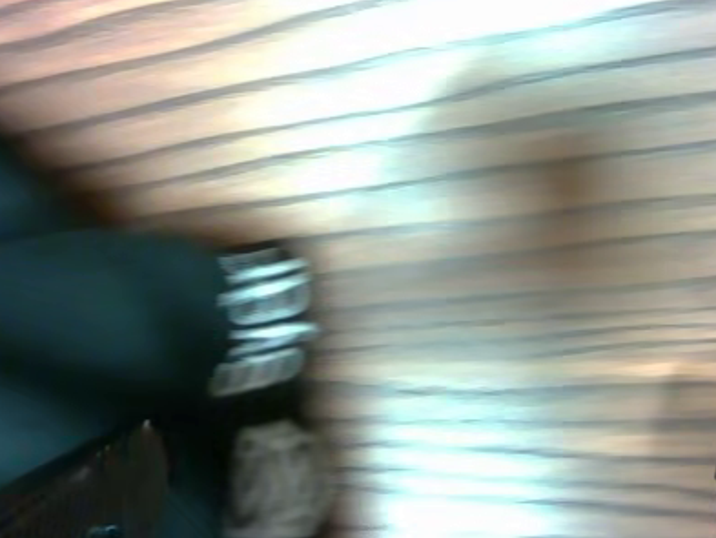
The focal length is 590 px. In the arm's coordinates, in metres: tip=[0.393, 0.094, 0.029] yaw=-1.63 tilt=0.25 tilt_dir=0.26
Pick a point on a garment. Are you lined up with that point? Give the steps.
Garment: at (48, 327)
Spot straight below the gripper: (454, 361)
Error right in the image ≈ -0.091 m
Error up in the image ≈ 0.008 m
Image right, in the arm's axes = (cos(yaw), sin(yaw)) = (cos(-1.63), sin(-1.63)) = (-0.059, -0.998)
Image up, in the arm's axes = (-sin(yaw), cos(yaw)) = (0.998, -0.059)
Move = error right × image right + error up × image up = -0.091 × (-0.059, -0.998) + 0.008 × (0.998, -0.059) = (0.013, 0.090) m
New position = tip + move = (0.393, 0.094) + (0.013, 0.090) = (0.406, 0.184) m
Length of the move = √(0.013² + 0.090²) = 0.091 m
Lined up (within 0.02 m)? 0.091 ≥ 0.02, so no
